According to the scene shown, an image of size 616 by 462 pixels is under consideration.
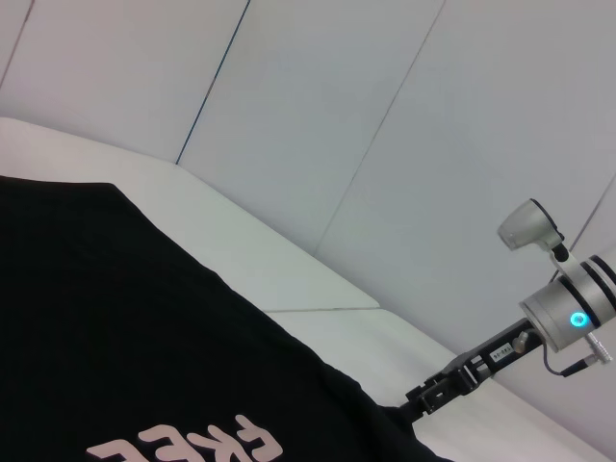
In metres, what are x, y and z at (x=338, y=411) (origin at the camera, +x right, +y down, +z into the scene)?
(0.035, 0.166, 0.553)

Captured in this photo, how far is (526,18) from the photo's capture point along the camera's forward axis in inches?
37.17

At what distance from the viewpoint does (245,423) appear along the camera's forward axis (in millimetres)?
460

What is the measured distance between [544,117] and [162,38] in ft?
2.27

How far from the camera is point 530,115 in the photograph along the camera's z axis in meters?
0.94

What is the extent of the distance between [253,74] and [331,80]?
0.17 metres

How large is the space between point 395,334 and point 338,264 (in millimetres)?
230

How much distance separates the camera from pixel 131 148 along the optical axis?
1.18 metres

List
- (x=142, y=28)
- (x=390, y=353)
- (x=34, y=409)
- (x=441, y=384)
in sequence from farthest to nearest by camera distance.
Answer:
1. (x=142, y=28)
2. (x=390, y=353)
3. (x=441, y=384)
4. (x=34, y=409)

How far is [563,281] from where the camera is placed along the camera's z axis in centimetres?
55.3

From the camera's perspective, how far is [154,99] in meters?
1.16

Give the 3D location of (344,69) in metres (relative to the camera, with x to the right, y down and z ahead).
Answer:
(0.080, -0.308, 1.097)

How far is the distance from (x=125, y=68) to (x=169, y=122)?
0.501 ft

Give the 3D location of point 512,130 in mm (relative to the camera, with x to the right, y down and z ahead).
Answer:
(340, -169, 952)

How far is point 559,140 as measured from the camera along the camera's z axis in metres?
0.92

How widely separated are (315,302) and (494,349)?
1.062 feet

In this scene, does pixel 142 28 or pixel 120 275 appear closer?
pixel 120 275

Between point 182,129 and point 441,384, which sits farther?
point 182,129

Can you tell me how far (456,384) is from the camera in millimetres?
584

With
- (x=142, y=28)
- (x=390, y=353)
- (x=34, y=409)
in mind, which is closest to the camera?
(x=34, y=409)

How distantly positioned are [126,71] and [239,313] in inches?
25.14

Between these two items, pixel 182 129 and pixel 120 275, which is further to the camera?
pixel 182 129

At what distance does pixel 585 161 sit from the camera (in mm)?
900
